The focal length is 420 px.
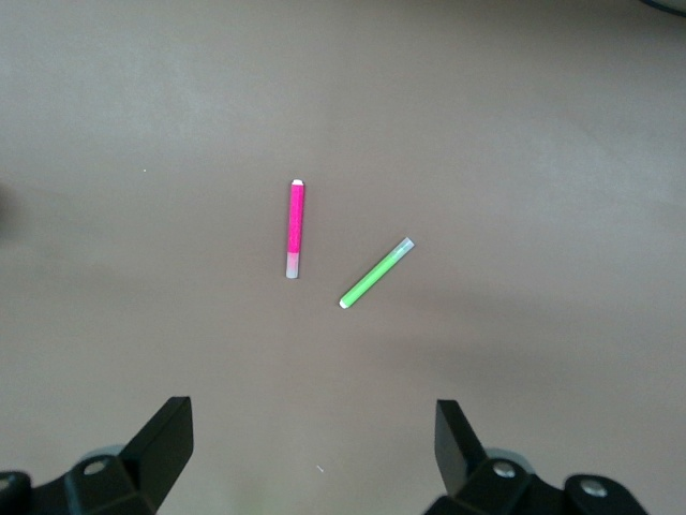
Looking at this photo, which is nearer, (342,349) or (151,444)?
(151,444)

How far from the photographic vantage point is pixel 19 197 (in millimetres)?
555

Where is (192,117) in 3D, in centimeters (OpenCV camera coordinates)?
(-20.0, -18.5, 53.9)

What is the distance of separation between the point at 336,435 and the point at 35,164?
56.4 centimetres

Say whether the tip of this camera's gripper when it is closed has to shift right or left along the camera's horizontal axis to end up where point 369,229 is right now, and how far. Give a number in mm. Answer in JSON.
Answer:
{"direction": "right", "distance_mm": 43}

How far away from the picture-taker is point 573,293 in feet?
1.94

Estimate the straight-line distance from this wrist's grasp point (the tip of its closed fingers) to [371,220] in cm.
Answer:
42.1

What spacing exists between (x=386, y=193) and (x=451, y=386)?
0.30 meters

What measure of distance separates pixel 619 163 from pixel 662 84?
0.11 m

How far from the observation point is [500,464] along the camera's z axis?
0.10 meters

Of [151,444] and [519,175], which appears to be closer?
[151,444]

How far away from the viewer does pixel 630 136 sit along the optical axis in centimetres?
55.1

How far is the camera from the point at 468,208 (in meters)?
0.57

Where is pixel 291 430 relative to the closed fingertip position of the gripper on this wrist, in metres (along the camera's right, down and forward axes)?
(-0.072, 0.199, 0.461)

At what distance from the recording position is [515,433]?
0.63m

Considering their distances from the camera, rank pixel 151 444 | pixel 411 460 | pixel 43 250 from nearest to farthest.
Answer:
pixel 151 444 → pixel 43 250 → pixel 411 460

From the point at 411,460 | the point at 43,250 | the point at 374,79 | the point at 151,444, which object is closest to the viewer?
the point at 151,444

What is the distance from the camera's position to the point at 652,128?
21.64 inches

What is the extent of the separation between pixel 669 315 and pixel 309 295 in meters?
0.53

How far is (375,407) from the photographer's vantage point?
619 mm

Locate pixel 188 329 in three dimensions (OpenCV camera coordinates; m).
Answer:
(-0.226, 0.101, 0.592)

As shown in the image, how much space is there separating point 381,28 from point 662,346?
1.981 ft

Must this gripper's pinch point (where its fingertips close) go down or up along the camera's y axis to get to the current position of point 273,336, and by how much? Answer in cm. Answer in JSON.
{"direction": "down", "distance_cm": 5.1}

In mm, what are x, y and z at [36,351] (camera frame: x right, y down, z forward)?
(-447, 134, 595)

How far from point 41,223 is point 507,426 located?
2.402 ft

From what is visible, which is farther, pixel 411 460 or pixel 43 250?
pixel 411 460

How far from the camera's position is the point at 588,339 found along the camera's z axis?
604 millimetres
